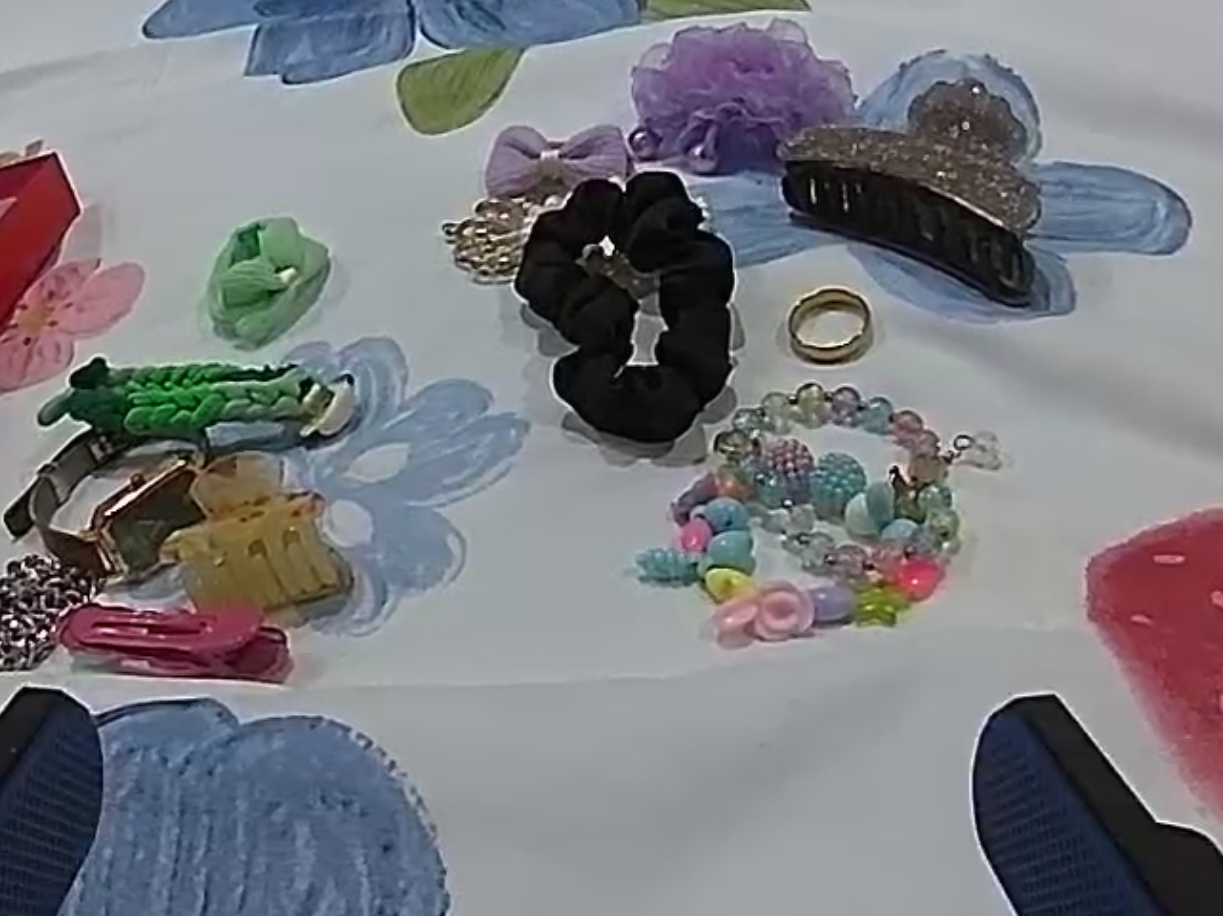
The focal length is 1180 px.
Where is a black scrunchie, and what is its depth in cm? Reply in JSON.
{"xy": [657, 233], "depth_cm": 32.6}
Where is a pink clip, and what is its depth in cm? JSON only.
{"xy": [138, 638], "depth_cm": 26.7}
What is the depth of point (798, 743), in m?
0.214
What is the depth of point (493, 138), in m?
0.443
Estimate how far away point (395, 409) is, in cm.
33.2
